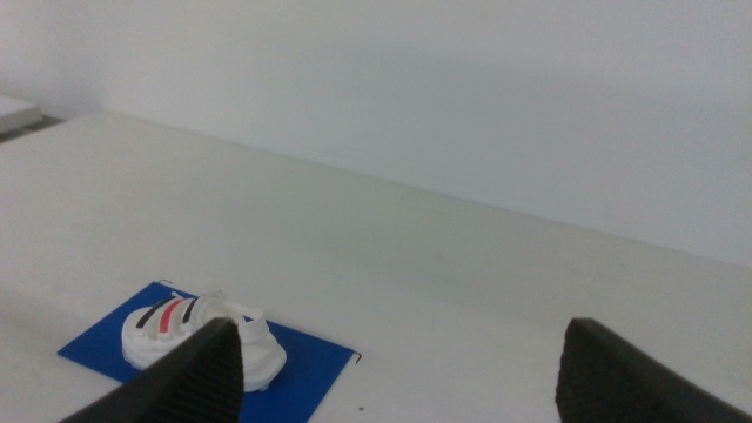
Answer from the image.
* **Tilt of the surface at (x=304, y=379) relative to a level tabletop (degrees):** 1
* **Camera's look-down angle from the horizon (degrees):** 30
